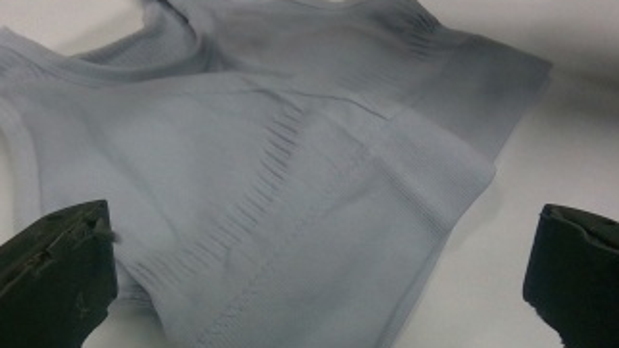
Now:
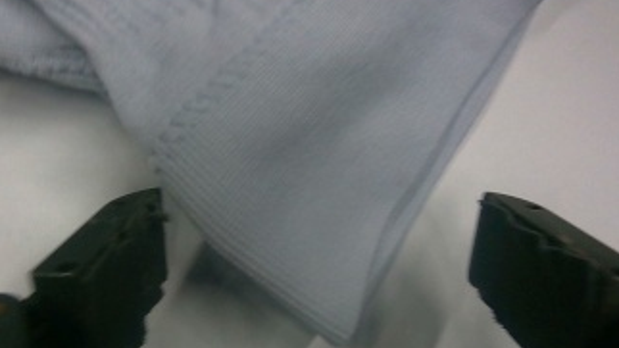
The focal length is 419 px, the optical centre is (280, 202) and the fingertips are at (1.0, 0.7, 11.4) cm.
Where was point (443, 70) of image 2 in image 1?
[380, 285]
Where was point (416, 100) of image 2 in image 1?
[360, 310]
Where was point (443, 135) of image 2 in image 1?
[382, 331]
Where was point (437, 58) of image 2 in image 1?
[375, 278]
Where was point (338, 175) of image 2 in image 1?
out of view
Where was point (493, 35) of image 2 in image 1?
[415, 257]
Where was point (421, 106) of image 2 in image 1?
[365, 313]
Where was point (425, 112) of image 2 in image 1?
[368, 317]
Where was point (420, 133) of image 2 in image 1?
[363, 333]
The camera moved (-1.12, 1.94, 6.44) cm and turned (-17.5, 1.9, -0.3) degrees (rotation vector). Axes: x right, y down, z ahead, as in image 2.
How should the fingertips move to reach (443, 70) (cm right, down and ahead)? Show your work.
Match in image 1: (380, 285)
Lens distortion: small
Corrected for the turn = (380, 285) rotated by (17.5, -1.9, 0.3) degrees = (364, 156)
Disparity in y = 156 − 70 = 86 px
Pixels from centre = 156 − 202 = -46 px
Depth = (focal length × move down − pixels from centre × move ahead) ÷ disparity = (419 × 1.94 − (-46) × 6.44) ÷ 86 = (812.86 − (-296.24)) ÷ 86 = 1109.1 ÷ 86 = 12.9 cm
Right of the camera = (x − centre x) × depth ÷ focal length = (443 − 280) × 12.9 ÷ 419 = 5.0 cm
Down from the camera = (y − centre y) × depth ÷ focal length = (70 − 202) × 12.9 ÷ 419 = -4.1 cm
Offset = (right, down, depth) − fingertips = (5.0, -4.1, 12.9) − (1.0, 0.7, 11.4) = (4.0, -4.8, 1.5) cm
Would the fingertips close on that exact spot? no
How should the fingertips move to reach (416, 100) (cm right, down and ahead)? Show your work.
Match in image 1: (360, 310)
Lens distortion: small
Corrected for the turn = (360, 310) rotated by (17.5, -1.9, 0.3) degrees = (343, 180)
Disparity in y = 180 − 100 = 80 px
Pixels from centre = 180 − 202 = -22 px
Depth = (focal length × move down − pixels from centre × move ahead) ÷ disparity = (419 × 1.94 − (-22) × 6.44) ÷ 80 = (812.86 − (-141.68)) ÷ 80 = 954.54 ÷ 80 = 11.9 cm
Right of the camera = (x − centre x) × depth ÷ focal length = (416 − 280) × 11.9 ÷ 419 = 3.9 cm
Down from the camera = (y − centre y) × depth ÷ focal length = (100 − 202) × 11.9 ÷ 419 = -2.9 cm
Offset = (right, down, depth) − fingertips = (3.9, -2.9, 11.9) − (1.0, 0.7, 11.4) = (2.9, -3.6, 0.5) cm
Would the fingertips close on that exact spot? no
